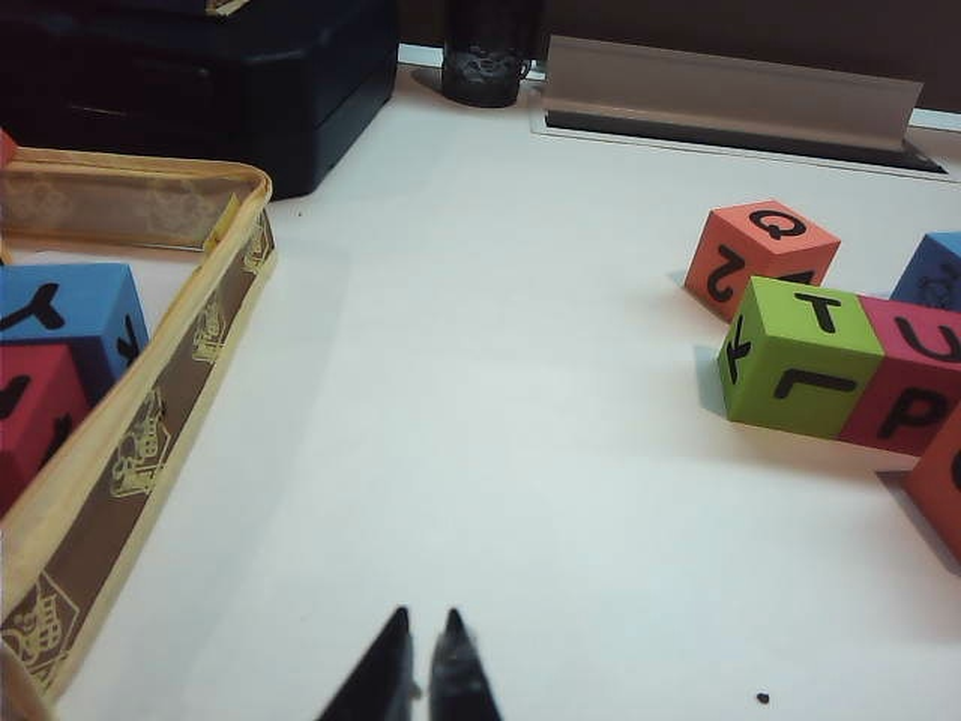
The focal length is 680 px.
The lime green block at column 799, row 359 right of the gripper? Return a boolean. true
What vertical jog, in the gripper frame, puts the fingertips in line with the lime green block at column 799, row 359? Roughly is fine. down: 0.06 meters
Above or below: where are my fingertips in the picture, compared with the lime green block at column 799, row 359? below
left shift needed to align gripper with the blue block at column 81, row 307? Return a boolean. true
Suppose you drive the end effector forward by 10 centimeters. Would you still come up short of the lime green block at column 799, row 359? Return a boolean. true
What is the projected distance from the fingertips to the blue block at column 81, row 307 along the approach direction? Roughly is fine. 0.16 meters
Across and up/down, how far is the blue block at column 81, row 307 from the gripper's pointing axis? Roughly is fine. left: 0.14 meters / down: 0.02 meters
